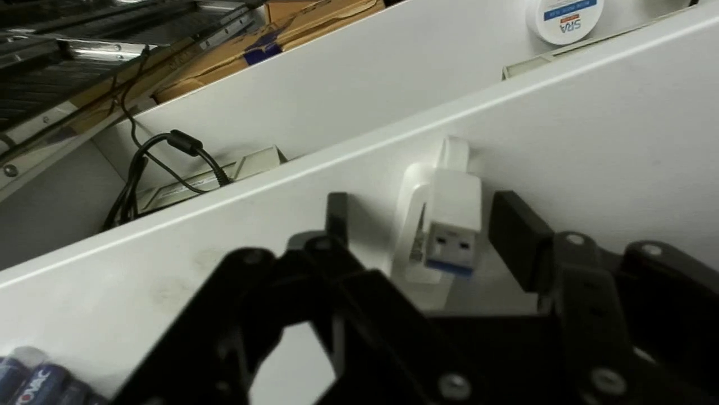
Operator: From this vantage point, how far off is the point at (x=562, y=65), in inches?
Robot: 5.8 in
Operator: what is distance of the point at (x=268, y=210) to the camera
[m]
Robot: 0.167 m
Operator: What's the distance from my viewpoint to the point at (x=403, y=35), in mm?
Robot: 438 mm
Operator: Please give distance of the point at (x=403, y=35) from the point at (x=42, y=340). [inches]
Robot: 15.6 in
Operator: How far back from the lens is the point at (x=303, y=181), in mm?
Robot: 161 mm
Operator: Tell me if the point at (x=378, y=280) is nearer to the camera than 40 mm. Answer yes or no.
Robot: no
